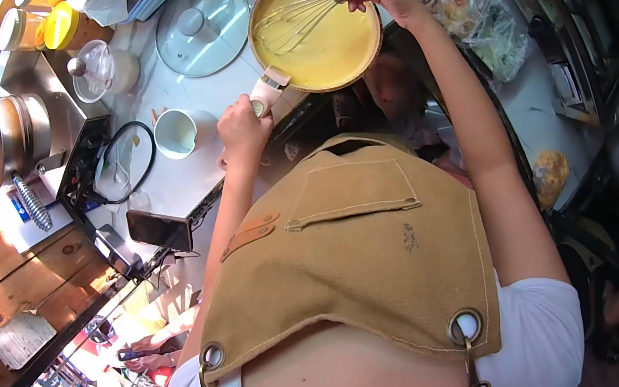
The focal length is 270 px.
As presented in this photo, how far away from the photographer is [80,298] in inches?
16.35

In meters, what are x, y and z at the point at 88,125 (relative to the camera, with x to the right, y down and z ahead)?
(-0.430, -0.130, 0.389)

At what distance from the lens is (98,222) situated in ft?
1.789

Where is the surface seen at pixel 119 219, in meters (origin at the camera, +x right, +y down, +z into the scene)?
(-0.458, 0.068, 0.540)

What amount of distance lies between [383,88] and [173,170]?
0.653 m

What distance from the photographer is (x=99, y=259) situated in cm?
52.6

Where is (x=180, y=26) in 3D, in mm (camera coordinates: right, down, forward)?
(-227, -302, 380)

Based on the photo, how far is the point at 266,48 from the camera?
1.299ft

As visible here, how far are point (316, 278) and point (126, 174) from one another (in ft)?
1.735

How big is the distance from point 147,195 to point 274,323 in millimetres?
483

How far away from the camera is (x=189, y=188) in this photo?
499 millimetres

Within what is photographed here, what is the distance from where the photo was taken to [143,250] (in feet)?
1.847

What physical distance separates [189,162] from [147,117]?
13.7cm

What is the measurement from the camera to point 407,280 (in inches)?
6.32

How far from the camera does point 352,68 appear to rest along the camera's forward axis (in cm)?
40.6

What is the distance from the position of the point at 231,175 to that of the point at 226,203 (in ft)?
0.142

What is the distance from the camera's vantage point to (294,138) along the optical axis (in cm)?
125.6
